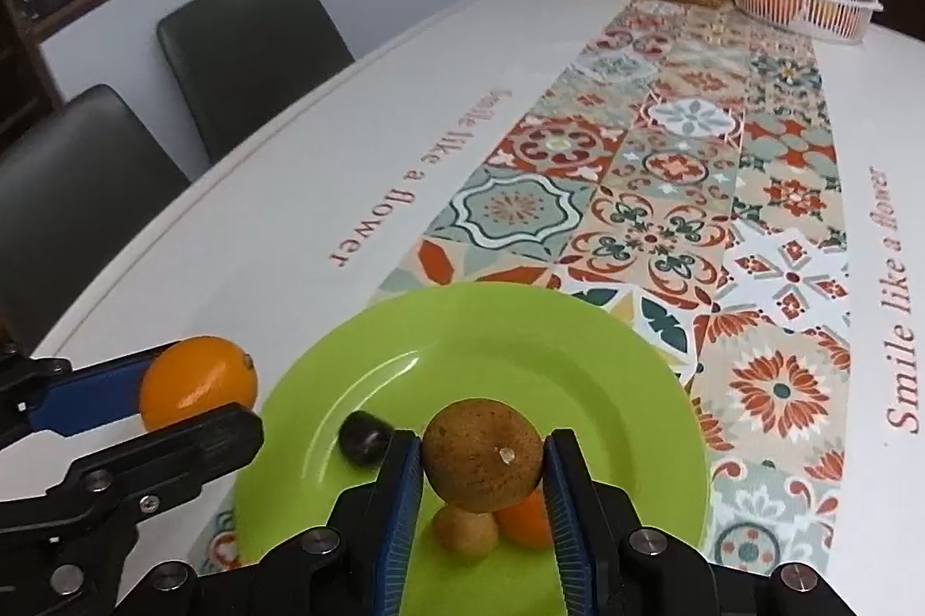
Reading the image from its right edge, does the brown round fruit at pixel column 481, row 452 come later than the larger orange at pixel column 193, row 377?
no
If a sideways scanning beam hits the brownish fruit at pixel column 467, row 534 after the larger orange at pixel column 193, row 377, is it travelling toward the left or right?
right
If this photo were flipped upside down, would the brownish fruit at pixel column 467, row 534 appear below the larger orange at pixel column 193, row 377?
no
